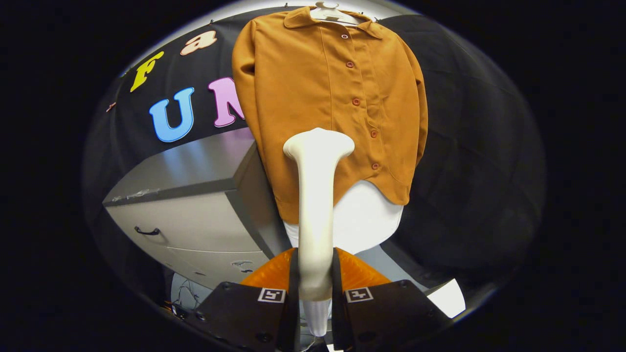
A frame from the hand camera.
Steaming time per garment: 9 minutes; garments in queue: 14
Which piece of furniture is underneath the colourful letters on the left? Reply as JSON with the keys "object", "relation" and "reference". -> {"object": "grey cabinet with drawers", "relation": "under", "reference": "colourful letters"}
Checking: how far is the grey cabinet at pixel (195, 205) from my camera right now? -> 0.161 m
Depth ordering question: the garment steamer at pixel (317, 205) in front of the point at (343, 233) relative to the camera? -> yes
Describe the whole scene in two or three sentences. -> An orange-brown button-up shirt hangs on a hanger, with white fabric showing below its hem. In front of it, a gripper with dark parts and orange fingers has a white, long-handled object. To the left are a grey cabinet and colourful letters on a dark backdrop.
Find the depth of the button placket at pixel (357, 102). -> 0.260 m
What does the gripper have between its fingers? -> A white, long-handled object
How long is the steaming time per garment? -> 9 minutes
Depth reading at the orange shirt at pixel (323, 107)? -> 0.254 m
